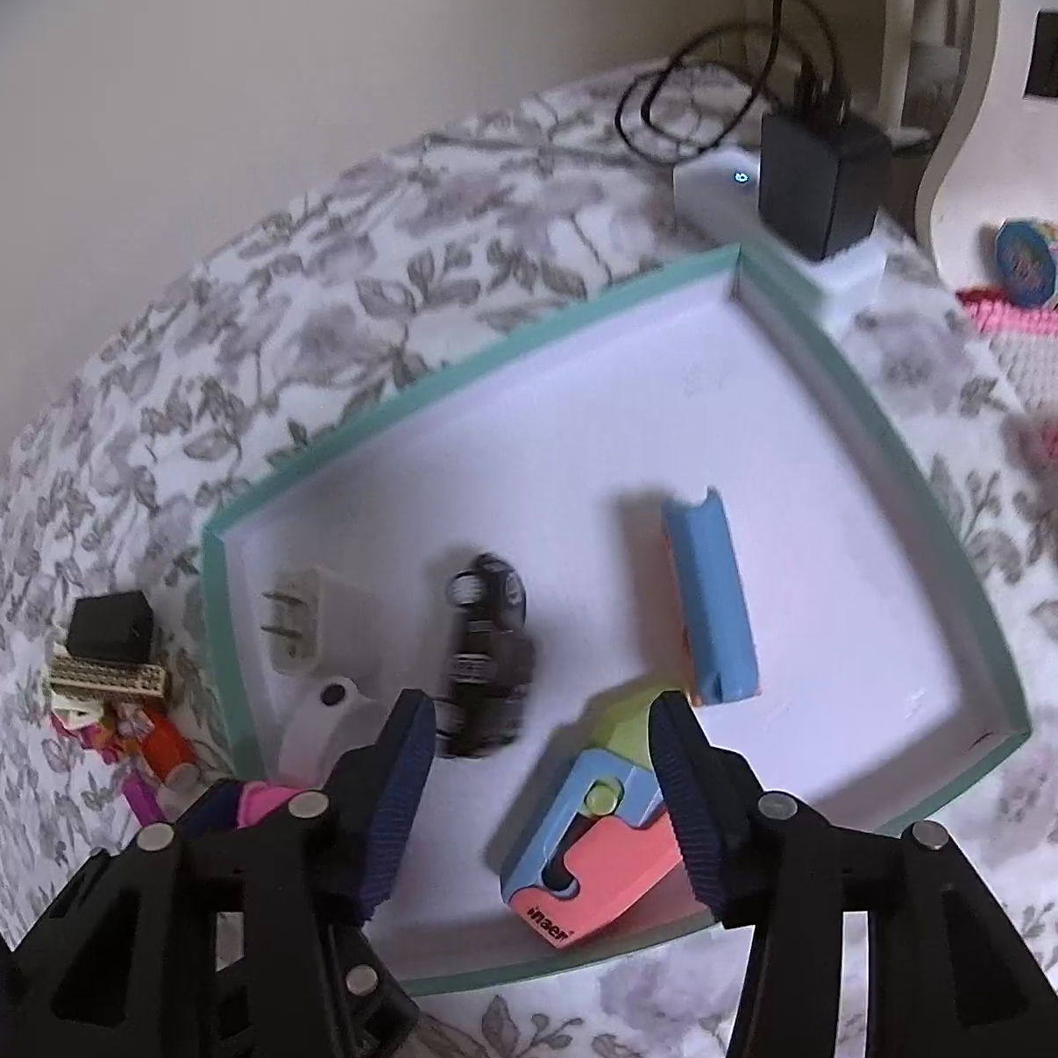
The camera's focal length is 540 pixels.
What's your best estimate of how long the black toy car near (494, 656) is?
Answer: About 3 in.
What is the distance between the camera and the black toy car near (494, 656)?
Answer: 7 in from the camera.
